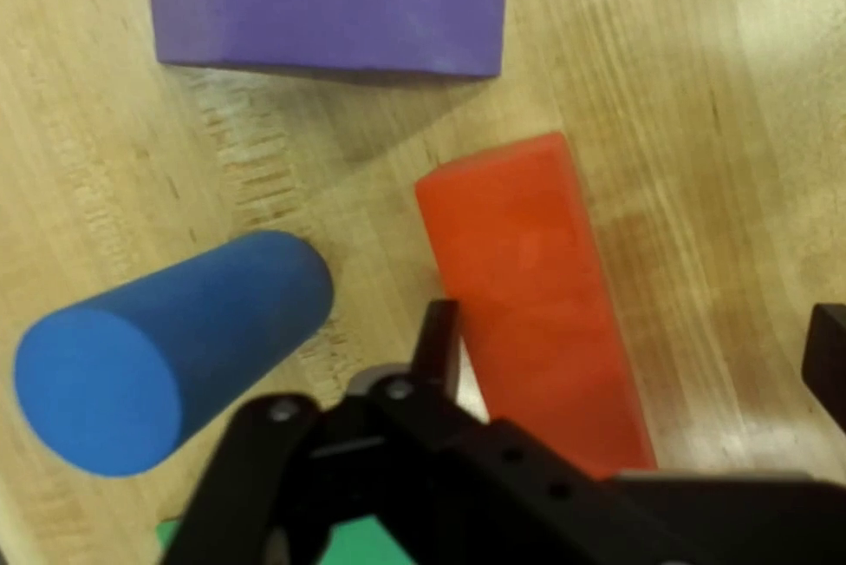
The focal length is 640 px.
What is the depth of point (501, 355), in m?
0.160
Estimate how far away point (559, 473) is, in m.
0.086
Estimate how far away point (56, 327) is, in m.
0.128
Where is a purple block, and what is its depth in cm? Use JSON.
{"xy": [333, 4], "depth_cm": 14.7}
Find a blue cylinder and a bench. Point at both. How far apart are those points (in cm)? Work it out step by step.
Blue cylinder: pixel (177, 353), depth ≈ 13.1 cm
Bench: pixel (740, 158), depth ≈ 17.8 cm
Offset across the image ≈ 14.1 cm
Depth offset = 17.8 - 13.1 = 4.7 cm
Total distance = √(offset across the image² + depth offset²) = √(14.1² + 4.7²) = 14.9 cm
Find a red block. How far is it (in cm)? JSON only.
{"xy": [532, 296], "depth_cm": 15.4}
